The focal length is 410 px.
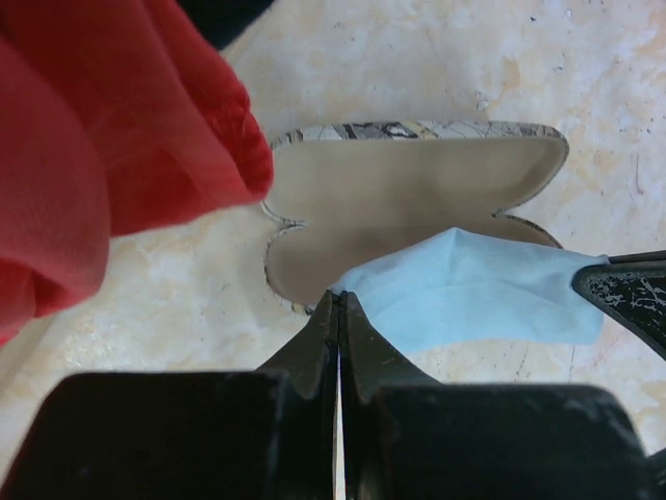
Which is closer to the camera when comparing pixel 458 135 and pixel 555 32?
pixel 458 135

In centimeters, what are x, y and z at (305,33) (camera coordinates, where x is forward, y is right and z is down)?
(22.3, -1.8, -12.0)

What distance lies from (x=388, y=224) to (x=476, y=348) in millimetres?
96

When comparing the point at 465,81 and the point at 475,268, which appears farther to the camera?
the point at 465,81

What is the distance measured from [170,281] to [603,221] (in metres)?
0.27

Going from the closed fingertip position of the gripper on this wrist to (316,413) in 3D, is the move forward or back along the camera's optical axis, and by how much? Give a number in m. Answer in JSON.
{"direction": "back", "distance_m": 0.105}

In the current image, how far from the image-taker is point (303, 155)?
193 millimetres

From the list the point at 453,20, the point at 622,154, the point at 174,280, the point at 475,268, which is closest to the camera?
the point at 475,268

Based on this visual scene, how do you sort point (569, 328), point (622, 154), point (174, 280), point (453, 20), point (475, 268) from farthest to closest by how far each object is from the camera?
point (622, 154) > point (453, 20) > point (174, 280) > point (569, 328) > point (475, 268)

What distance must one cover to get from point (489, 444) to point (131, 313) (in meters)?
0.22

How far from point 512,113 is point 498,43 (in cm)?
4.3

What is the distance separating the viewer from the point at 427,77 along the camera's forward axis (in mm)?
238

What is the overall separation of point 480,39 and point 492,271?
0.16 m

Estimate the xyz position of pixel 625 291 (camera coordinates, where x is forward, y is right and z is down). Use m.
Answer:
(0.149, 0.107, 0.015)

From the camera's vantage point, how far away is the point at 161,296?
0.22 meters

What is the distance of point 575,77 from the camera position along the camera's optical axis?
25.6 centimetres

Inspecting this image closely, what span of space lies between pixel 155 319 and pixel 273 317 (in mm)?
62

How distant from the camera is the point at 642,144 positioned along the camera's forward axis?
0.27 m

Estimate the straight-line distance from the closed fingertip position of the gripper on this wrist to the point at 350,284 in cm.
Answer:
0.7

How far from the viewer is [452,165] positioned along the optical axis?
0.22 m

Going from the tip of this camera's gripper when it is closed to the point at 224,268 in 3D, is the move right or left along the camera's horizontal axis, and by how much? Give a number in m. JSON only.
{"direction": "left", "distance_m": 0.063}

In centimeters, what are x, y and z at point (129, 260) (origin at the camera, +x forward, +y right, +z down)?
(21.2, -11.0, 0.5)

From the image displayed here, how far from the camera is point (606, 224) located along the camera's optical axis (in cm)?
26.5

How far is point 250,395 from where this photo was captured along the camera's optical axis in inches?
1.30

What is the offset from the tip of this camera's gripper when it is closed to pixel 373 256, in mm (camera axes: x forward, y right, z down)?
(83, 19, -16)

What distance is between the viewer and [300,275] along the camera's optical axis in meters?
0.21

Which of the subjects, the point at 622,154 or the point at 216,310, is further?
the point at 622,154
